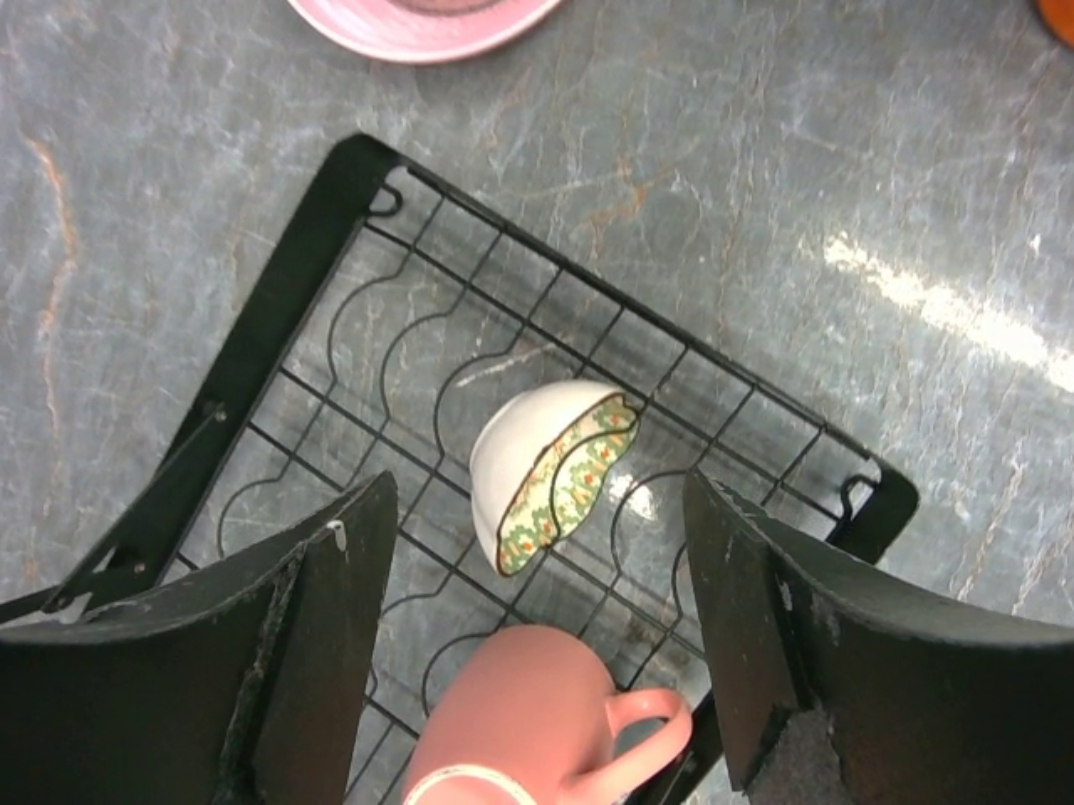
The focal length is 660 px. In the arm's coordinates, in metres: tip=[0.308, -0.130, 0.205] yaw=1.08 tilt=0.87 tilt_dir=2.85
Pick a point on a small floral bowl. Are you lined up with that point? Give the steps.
Small floral bowl: at (527, 462)
Spot straight below the gripper: (627, 433)
Gap right in the picture ≈ -0.031 m
Gap up in the picture ≈ -0.006 m
Picture right, in the arm's axes = (cos(yaw), sin(yaw)) = (cos(1.08), sin(1.08)) = (0.471, 0.882)
Picture up, in the arm's axes = (-sin(yaw), cos(yaw)) = (-0.882, 0.471)
Move = gap right × picture right + gap up × picture up = -0.031 × (0.471, 0.882) + (-0.006) × (-0.882, 0.471) = (-0.009, -0.030) m
Goal = tip + move = (0.308, -0.130) + (-0.009, -0.030) = (0.299, -0.160) m
Length of the move = √((-0.009)² + (-0.030)²) = 0.031 m
Lined up (within 0.02 m)? 0.031 ≥ 0.02, so no
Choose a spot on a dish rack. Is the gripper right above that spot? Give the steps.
Dish rack: at (405, 309)
Spot straight below the gripper: (627, 433)
Gap right in the picture ≈ -0.123 m
Gap up in the picture ≈ 0.065 m
Picture right, in the arm's axes = (cos(yaw), sin(yaw)) = (cos(1.08), sin(1.08)) = (0.471, 0.882)
Picture up, in the arm's axes = (-sin(yaw), cos(yaw)) = (-0.882, 0.471)
Move = gap right × picture right + gap up × picture up = -0.123 × (0.471, 0.882) + 0.065 × (-0.882, 0.471) = (-0.115, -0.078) m
Goal = tip + move = (0.308, -0.130) + (-0.115, -0.078) = (0.193, -0.208) m
Length of the move = √((-0.115)² + (-0.078)²) = 0.139 m
Lined up (within 0.02 m)? 0.139 ≥ 0.02, so no
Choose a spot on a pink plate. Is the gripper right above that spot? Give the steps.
Pink plate: at (381, 29)
Spot straight below the gripper: (627, 433)
Gap right in the picture ≈ -0.122 m
Gap up in the picture ≈ 0.202 m
Picture right, in the arm's axes = (cos(yaw), sin(yaw)) = (cos(1.08), sin(1.08)) = (0.471, 0.882)
Picture up, in the arm's axes = (-sin(yaw), cos(yaw)) = (-0.882, 0.471)
Move = gap right × picture right + gap up × picture up = -0.122 × (0.471, 0.882) + 0.202 × (-0.882, 0.471) = (-0.236, -0.012) m
Goal = tip + move = (0.308, -0.130) + (-0.236, -0.012) = (0.072, -0.142) m
Length of the move = √((-0.236)² + (-0.012)²) = 0.236 m
Lined up (within 0.02 m)? 0.236 ≥ 0.02, so no
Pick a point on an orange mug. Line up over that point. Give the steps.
Orange mug: at (524, 730)
Spot straight below the gripper: (627, 433)
Gap right in the picture ≈ -0.030 m
Gap up in the picture ≈ -0.107 m
Picture right, in the arm's axes = (cos(yaw), sin(yaw)) = (cos(1.08), sin(1.08)) = (0.471, 0.882)
Picture up, in the arm's axes = (-sin(yaw), cos(yaw)) = (-0.882, 0.471)
Move = gap right × picture right + gap up × picture up = -0.030 × (0.471, 0.882) + (-0.107) × (-0.882, 0.471) = (0.080, -0.077) m
Goal = tip + move = (0.308, -0.130) + (0.080, -0.077) = (0.388, -0.207) m
Length of the move = √(0.080² + (-0.077)²) = 0.111 m
Lined up already (within 0.02 m)? 0.111 ≥ 0.02, so no
